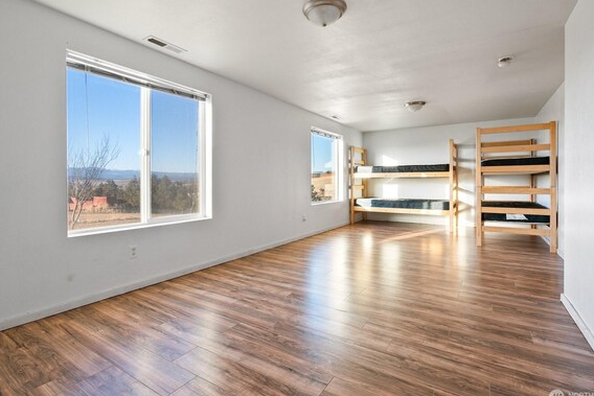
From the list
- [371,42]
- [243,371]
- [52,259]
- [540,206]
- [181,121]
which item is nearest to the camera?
[243,371]

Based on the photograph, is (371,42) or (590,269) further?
(371,42)

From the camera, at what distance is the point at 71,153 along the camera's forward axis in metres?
2.32

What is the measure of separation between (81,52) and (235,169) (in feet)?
6.03

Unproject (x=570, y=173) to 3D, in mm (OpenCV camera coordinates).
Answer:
(1900, -170, 2209)

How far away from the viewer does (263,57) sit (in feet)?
9.80

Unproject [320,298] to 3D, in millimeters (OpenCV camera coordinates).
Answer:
(183, 784, 2473)

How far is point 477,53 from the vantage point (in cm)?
289

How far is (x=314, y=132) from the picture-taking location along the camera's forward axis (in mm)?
5556

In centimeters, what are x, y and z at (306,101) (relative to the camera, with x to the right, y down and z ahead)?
(14, -143, 462)

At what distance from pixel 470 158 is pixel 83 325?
6680mm

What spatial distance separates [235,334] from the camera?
6.23 feet

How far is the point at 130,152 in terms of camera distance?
8.94 feet

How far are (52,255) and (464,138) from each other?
676 cm

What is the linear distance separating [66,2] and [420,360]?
307 centimetres

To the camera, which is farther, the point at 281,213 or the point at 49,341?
the point at 281,213

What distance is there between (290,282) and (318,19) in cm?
214

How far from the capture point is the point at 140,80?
8.99ft

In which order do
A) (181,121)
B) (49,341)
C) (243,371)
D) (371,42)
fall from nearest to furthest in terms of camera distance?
(243,371)
(49,341)
(371,42)
(181,121)

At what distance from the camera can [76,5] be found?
2.07 meters

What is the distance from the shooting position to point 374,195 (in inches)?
291

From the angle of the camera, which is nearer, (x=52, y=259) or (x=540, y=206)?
(x=52, y=259)

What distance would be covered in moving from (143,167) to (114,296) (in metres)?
1.12
